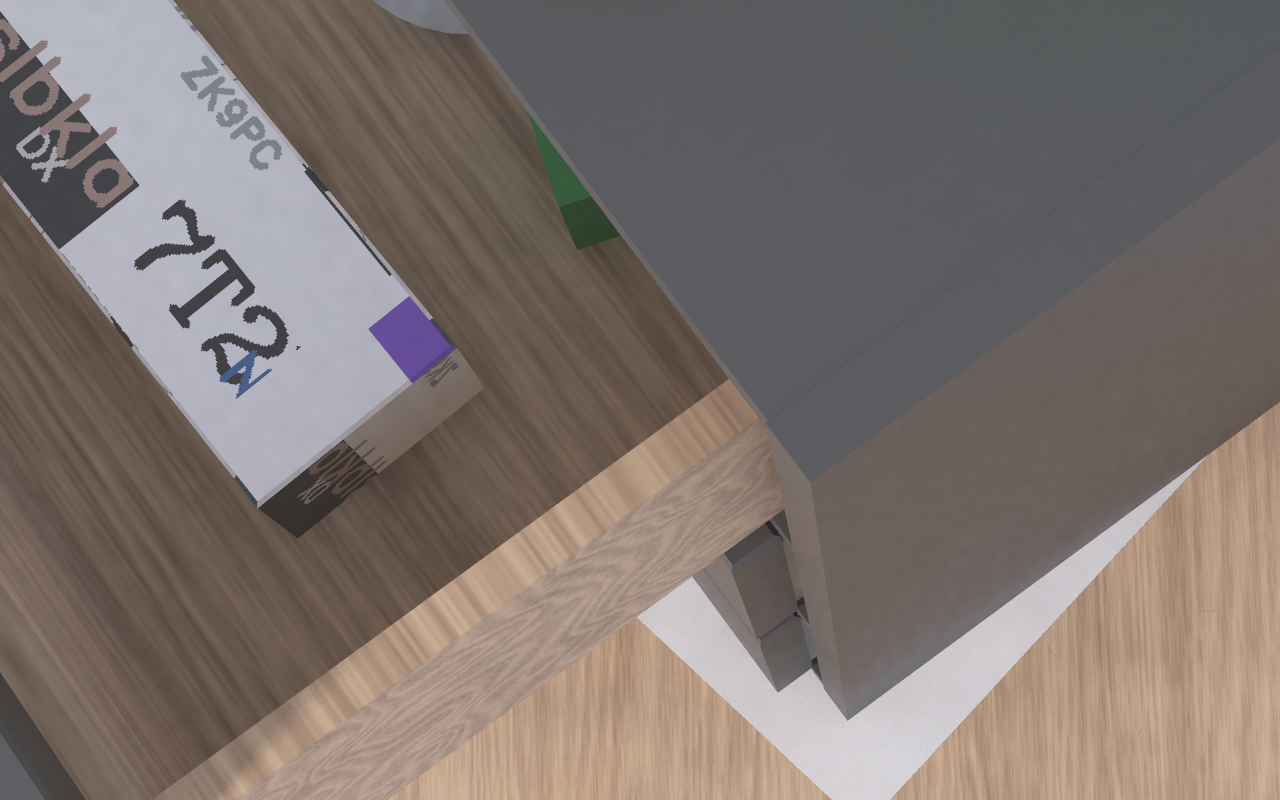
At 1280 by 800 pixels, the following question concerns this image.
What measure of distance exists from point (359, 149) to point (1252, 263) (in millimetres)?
175

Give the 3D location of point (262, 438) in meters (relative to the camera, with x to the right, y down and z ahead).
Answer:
(-0.068, 0.007, 0.538)

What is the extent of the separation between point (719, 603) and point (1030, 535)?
96 millimetres

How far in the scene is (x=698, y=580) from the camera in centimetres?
80.6

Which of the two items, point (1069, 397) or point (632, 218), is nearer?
point (632, 218)

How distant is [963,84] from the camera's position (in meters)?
0.446

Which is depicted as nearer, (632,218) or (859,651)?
(632,218)

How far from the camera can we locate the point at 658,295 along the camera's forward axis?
577 mm

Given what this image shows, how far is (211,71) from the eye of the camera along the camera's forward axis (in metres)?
0.552

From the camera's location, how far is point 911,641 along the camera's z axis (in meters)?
0.753

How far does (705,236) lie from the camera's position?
444mm

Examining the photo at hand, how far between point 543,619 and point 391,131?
0.414 feet

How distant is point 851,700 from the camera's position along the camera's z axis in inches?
31.05

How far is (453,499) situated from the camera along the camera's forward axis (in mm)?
572

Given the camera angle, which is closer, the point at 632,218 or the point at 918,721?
the point at 632,218

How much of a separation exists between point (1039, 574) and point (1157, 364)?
0.250 m

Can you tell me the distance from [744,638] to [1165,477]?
0.428ft

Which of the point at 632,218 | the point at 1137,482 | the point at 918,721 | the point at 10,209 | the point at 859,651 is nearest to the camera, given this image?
the point at 632,218

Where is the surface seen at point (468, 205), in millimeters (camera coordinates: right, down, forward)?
(-34, -38, 583)

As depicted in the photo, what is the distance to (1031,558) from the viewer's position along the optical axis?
30.24 inches

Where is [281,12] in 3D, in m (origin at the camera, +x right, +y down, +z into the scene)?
(-0.072, -0.078, 0.594)

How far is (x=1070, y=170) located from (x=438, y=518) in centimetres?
17.6

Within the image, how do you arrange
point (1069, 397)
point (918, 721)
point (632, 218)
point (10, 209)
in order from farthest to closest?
point (918, 721) → point (10, 209) → point (1069, 397) → point (632, 218)
